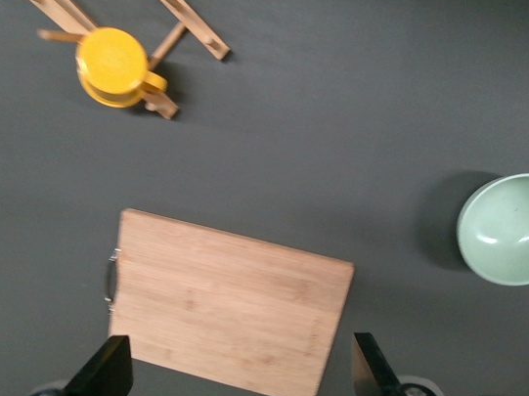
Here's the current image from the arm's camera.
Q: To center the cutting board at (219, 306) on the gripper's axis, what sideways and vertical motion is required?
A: Move the gripper 0.06 m left and 0.10 m down.
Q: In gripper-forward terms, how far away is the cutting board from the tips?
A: I'd say 0.38 m.
